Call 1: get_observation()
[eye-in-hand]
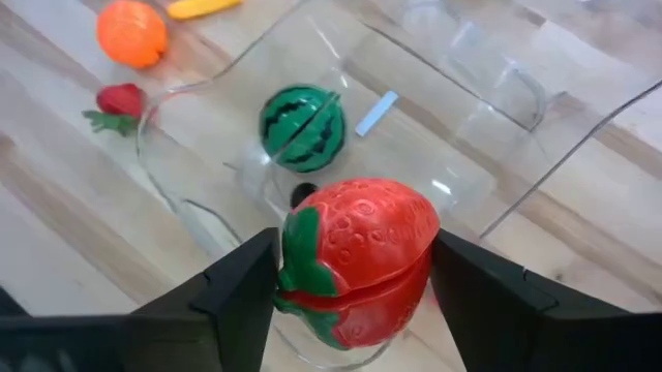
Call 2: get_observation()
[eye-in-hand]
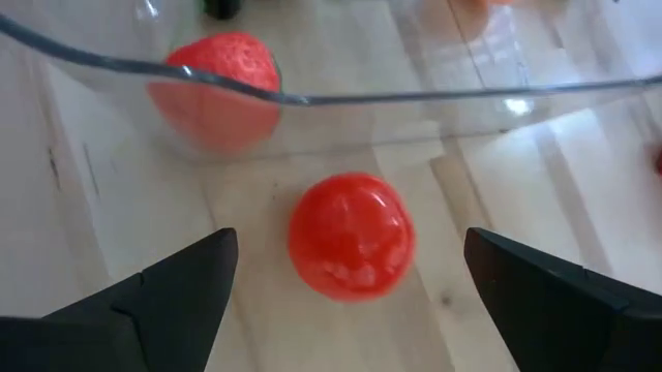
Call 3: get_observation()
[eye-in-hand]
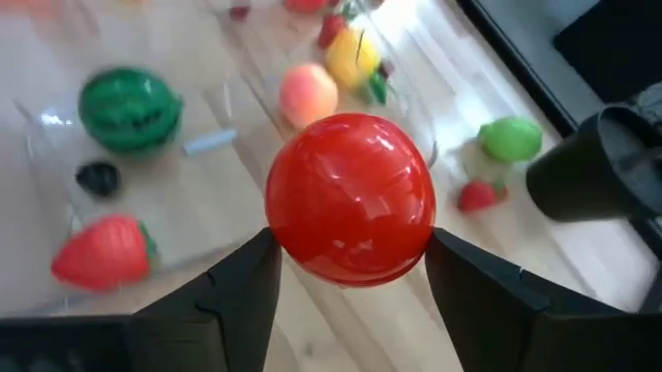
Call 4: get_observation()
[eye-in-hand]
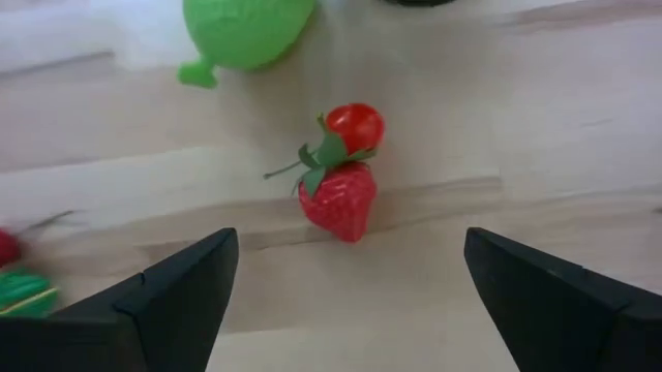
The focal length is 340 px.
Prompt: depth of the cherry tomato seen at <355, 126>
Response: 137 millimetres.

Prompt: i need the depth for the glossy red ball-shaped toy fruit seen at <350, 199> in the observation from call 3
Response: 89 millimetres.

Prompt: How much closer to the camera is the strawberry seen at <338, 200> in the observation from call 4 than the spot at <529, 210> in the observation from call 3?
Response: 254 millimetres.

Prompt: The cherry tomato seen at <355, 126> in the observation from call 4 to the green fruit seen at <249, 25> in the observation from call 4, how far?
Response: 56 millimetres.

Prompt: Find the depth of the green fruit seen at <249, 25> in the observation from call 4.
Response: 128 millimetres.

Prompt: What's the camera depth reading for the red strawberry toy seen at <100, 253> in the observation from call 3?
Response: 184 millimetres.

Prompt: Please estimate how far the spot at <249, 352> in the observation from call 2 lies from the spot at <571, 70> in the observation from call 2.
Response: 275 millimetres.

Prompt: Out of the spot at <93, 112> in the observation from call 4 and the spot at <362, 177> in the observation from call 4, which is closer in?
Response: The spot at <362, 177> in the observation from call 4.

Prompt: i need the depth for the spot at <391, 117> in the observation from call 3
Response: 360 millimetres.

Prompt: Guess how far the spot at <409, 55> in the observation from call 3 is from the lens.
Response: 407 millimetres.

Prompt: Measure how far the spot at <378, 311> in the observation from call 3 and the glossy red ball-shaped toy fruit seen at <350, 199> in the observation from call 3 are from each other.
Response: 216 millimetres.

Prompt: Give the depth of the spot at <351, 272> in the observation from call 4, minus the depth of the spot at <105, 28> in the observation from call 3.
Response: -133 millimetres.

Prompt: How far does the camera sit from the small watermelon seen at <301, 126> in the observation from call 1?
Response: 214 millimetres.

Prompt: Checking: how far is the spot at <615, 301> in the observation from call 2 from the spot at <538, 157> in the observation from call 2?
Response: 177 millimetres.

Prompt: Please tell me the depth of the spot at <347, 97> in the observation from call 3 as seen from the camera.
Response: 348 millimetres.

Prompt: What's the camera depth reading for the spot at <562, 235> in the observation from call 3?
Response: 387 millimetres.

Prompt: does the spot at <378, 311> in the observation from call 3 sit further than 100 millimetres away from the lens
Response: Yes.

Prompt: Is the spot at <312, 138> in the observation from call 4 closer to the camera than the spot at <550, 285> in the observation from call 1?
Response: No.

